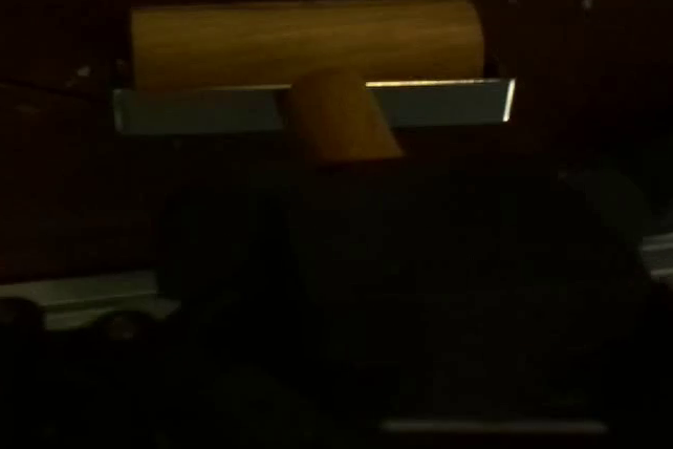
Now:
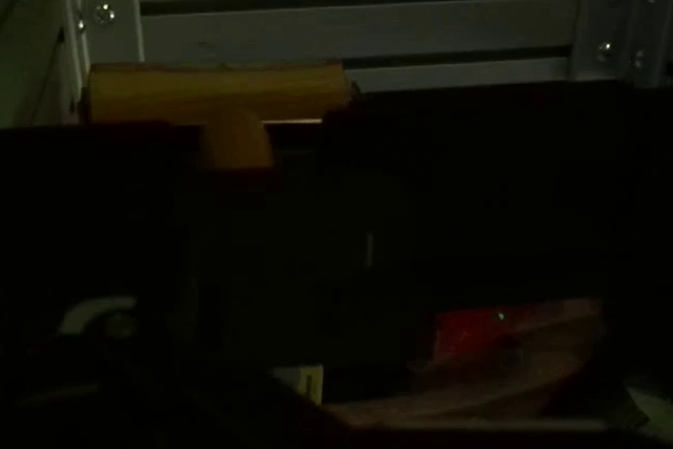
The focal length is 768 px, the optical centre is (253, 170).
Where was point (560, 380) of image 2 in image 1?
out of view
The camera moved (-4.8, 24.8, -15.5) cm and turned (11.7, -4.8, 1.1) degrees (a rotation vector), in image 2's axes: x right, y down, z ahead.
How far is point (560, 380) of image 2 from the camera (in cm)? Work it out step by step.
Match in image 1: out of view, so can't triangulate
Estimated depth ≈ 65.6 cm
